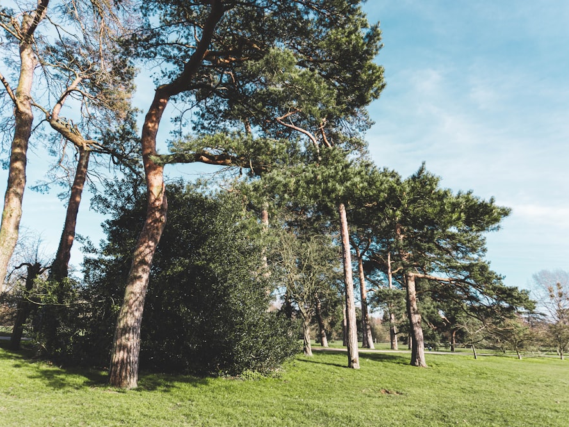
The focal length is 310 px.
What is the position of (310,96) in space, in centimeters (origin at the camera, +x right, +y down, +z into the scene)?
(69, -306, 820)

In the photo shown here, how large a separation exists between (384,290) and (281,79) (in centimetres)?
1486

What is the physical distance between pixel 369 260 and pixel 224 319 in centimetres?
2347

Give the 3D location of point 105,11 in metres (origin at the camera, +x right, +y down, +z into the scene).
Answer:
(-4.93, -5.56, 8.43)

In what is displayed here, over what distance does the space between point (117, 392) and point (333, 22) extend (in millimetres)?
10523

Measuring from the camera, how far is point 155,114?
29.4 feet

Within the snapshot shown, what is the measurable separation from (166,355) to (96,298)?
114 inches

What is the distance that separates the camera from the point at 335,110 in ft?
30.9

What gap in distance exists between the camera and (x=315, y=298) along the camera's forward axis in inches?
804

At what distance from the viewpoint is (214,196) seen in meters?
11.2

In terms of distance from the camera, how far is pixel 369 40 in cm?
894

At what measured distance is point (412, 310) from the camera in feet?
53.3

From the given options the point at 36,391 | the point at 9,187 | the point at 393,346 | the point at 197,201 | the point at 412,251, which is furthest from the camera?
the point at 393,346

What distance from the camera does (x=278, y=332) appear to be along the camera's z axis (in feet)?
36.0

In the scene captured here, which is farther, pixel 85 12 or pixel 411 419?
pixel 85 12

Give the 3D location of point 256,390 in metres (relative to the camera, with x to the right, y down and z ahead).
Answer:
(-0.74, 4.78, 8.36)

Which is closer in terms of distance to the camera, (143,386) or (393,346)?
(143,386)

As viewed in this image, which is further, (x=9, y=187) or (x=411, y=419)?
(x=9, y=187)

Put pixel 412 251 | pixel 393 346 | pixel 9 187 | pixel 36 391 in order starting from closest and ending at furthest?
pixel 36 391 → pixel 9 187 → pixel 412 251 → pixel 393 346

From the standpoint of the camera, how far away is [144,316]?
385 inches

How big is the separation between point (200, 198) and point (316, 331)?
36.5m

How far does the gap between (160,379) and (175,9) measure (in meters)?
10.3

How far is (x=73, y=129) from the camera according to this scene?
11.9m
